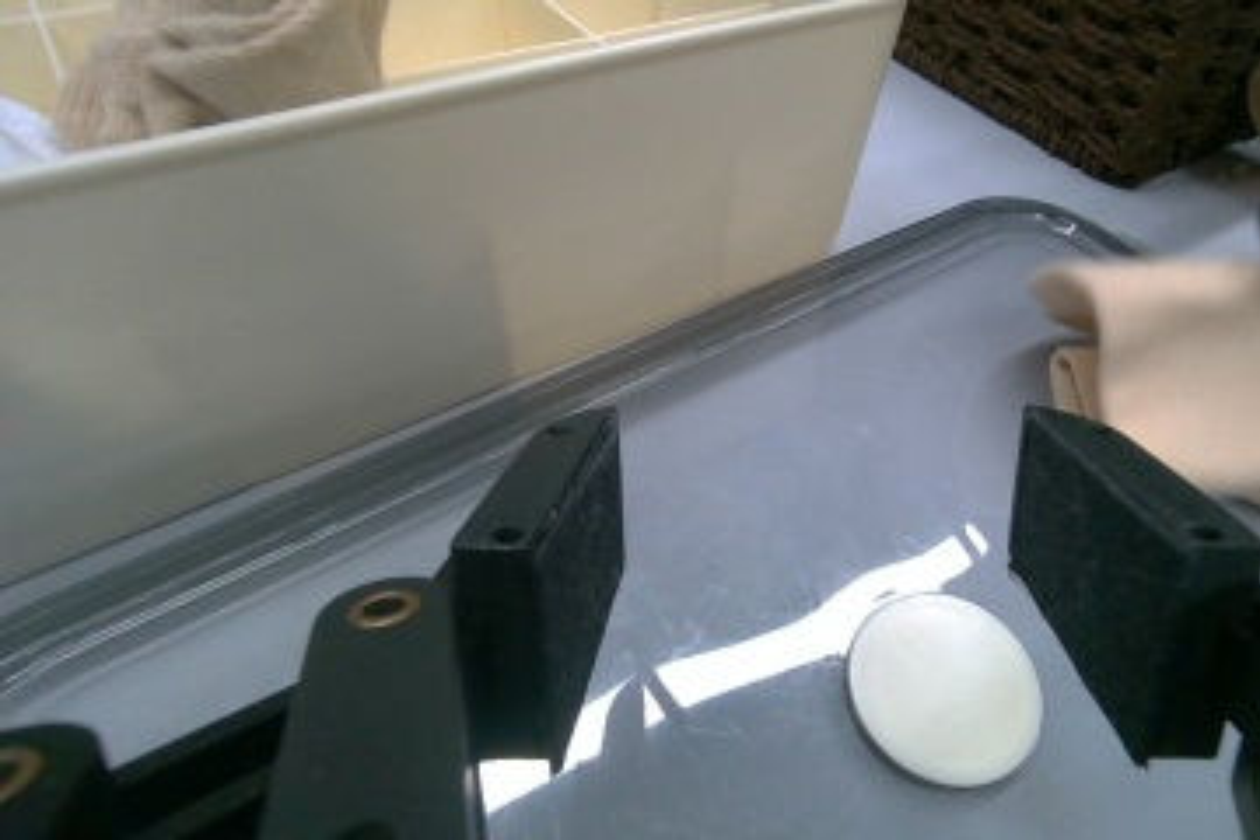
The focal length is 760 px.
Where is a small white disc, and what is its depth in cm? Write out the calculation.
Pixel: (939, 673)
Opposite edges: (945, 596), (945, 785)
Size in the image = 785 − 596 = 189 px
True size ≈ 3.4 cm
Depth = focal length × true size / size in the image = 760 × 3.4 / 189 = 13.7 cm
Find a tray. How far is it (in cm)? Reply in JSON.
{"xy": [820, 404], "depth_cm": 18.5}
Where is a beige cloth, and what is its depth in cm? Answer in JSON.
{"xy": [204, 61], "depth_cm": 11.5}
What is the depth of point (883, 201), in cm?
24.7
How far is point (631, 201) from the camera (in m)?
0.16
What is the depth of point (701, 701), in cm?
13.5
